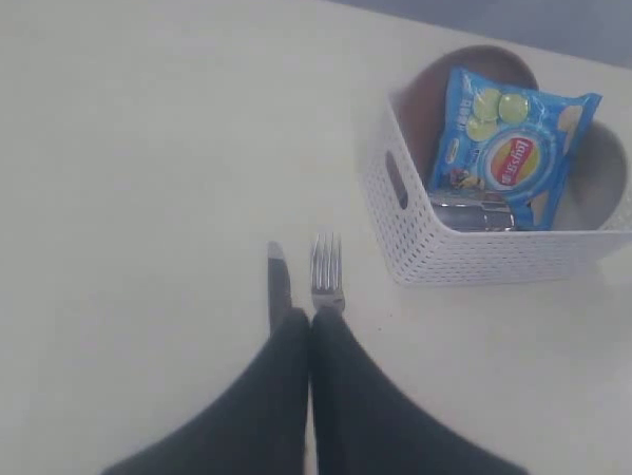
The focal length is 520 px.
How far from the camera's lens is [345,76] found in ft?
1.864

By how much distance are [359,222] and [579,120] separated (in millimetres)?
204

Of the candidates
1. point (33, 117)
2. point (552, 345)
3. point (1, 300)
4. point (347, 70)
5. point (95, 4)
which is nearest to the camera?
point (1, 300)

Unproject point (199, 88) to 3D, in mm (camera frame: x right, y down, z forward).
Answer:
(-109, -141, 485)

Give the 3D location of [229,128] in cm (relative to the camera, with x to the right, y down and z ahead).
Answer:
(-7.9, -9.9, 46.9)

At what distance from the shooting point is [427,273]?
40.4 centimetres

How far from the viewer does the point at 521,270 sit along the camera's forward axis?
1.456ft

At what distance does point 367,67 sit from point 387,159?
0.229m

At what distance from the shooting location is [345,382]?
81 mm

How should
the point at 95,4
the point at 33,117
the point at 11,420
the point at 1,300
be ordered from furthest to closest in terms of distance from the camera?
the point at 95,4, the point at 33,117, the point at 1,300, the point at 11,420

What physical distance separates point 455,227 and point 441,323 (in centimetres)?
8.4

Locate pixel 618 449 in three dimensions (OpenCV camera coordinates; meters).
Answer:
(0.235, 0.164, 0.413)

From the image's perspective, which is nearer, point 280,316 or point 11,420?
point 11,420

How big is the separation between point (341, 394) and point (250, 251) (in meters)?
0.331

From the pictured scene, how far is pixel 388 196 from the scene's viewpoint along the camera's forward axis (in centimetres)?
41.9

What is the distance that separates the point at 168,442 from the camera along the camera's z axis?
0.064 meters

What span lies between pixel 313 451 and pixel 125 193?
34.3cm

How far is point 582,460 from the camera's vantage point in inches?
15.47

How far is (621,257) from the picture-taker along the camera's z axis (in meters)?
0.548

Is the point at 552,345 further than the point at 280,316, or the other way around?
the point at 552,345

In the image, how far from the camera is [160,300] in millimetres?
360

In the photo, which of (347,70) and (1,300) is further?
(347,70)

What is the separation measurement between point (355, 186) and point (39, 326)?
0.278 m
